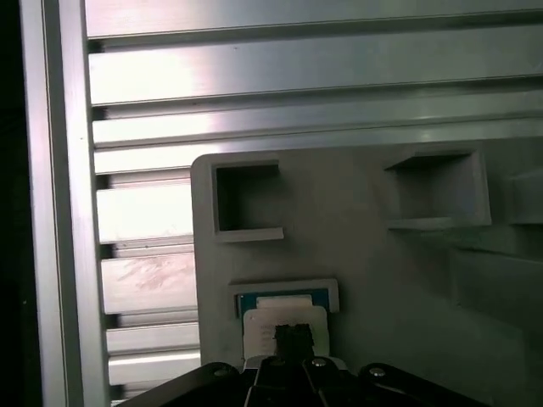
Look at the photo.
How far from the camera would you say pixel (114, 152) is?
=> around 194 millimeters
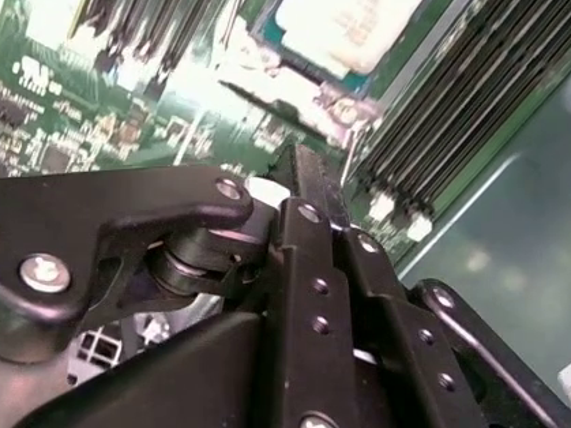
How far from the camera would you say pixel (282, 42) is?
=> around 205 millimeters
